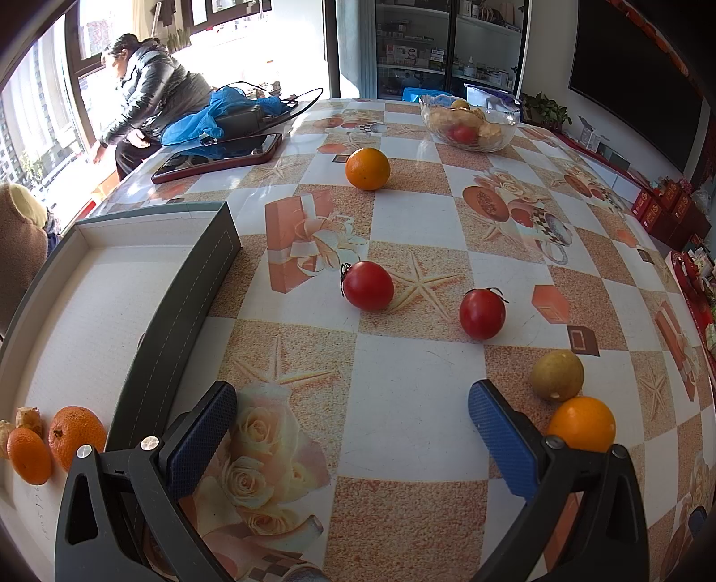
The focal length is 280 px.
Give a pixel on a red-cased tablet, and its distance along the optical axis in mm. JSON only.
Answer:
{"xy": [219, 152], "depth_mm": 257}

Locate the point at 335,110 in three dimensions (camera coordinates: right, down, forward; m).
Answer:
(-0.025, -0.307, 0.355)

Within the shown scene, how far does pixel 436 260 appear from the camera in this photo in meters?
0.16

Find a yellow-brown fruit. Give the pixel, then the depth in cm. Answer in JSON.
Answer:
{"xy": [557, 375], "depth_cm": 9.2}

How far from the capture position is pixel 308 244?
0.539 ft

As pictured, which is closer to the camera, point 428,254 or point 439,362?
point 439,362

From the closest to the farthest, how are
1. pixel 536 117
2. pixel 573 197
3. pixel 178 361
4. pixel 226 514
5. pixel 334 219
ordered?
pixel 226 514
pixel 178 361
pixel 334 219
pixel 573 197
pixel 536 117

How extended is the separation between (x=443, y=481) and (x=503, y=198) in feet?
0.72

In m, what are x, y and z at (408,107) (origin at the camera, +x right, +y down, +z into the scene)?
(0.097, -0.337, 0.374)

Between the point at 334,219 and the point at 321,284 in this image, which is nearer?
the point at 321,284

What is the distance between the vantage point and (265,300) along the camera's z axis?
0.14 m

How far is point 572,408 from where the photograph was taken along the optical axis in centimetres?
7.9

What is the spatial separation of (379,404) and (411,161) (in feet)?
0.73

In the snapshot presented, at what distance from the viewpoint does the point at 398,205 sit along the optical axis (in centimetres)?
18.9

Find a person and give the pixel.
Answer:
[143, 90]

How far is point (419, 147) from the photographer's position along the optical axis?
0.26 m

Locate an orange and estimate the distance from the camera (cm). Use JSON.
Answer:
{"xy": [367, 168], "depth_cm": 18.0}

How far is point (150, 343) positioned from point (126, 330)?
0.07m

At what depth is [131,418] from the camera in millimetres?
75

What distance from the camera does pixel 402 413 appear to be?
0.11 m

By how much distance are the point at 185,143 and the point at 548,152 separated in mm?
568
